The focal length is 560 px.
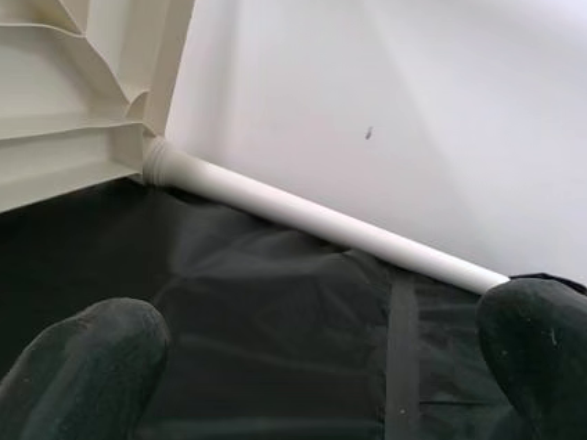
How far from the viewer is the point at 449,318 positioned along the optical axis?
435 millimetres

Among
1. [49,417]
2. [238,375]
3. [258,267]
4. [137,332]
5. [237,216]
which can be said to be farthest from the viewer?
[237,216]

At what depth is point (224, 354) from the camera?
29.1 centimetres

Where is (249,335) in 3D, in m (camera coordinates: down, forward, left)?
(0.067, 0.319, 0.025)

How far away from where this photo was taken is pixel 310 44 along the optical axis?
58.0 cm

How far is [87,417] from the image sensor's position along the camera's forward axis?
66 mm

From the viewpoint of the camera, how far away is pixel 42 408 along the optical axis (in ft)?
0.200

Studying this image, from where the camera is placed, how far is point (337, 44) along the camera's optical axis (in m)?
0.577

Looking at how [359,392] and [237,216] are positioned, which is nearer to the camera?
[359,392]

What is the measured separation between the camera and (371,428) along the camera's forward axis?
0.268m

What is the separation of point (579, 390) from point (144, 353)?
0.062m

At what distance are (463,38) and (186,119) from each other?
0.293 meters

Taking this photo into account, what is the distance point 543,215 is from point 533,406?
1.760 feet

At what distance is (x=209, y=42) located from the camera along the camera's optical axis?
591 millimetres

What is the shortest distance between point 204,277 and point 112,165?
18.3cm

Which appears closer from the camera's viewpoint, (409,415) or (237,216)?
(409,415)

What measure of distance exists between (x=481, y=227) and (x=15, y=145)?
17.30 inches

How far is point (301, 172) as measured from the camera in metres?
0.605

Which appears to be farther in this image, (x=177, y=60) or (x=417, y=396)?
(x=177, y=60)

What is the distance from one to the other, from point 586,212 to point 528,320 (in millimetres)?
544

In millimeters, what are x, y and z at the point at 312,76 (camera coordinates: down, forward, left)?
(-147, 587, -19)

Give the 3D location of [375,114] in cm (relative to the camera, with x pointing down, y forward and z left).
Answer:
(-10.8, 58.4, -8.4)

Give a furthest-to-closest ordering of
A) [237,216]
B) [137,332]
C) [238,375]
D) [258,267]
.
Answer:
[237,216], [258,267], [238,375], [137,332]
